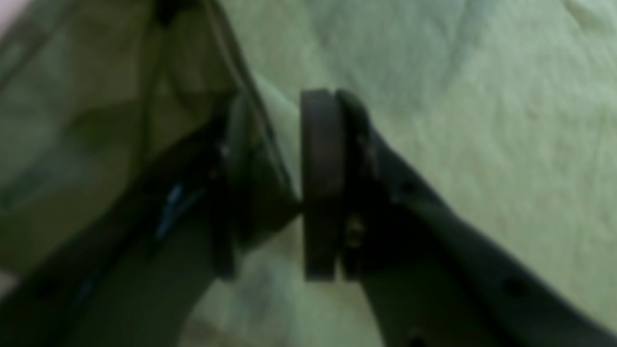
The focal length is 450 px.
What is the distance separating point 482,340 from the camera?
62 millimetres

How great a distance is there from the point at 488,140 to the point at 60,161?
179 mm

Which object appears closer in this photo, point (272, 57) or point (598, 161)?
point (272, 57)

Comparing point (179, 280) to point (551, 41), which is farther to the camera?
point (551, 41)

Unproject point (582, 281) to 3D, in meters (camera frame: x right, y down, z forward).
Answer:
(0.149, 0.058, 0.255)

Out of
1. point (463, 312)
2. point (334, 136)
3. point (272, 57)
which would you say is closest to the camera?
point (463, 312)

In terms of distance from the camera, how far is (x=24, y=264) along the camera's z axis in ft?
0.342

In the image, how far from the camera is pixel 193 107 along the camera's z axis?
0.122m

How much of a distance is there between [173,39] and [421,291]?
0.093 meters

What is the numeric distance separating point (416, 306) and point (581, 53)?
10.13 inches

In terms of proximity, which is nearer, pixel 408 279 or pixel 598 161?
pixel 408 279

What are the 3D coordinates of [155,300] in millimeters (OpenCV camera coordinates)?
(-27, 22, 78)

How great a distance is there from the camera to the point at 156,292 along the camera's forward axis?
3.10 inches

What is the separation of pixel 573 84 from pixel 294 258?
210 mm

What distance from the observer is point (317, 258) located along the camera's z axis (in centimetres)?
10.2

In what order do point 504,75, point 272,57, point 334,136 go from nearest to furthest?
point 334,136
point 272,57
point 504,75

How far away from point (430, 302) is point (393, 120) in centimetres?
11.1

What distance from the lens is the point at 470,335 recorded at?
0.065 meters

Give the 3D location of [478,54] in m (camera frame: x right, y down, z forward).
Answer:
(0.080, -0.056, 0.211)

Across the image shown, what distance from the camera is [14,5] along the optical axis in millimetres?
103

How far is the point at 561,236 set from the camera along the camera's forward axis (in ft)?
0.803

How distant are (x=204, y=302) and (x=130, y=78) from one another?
0.066 meters

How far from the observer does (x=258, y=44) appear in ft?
0.466
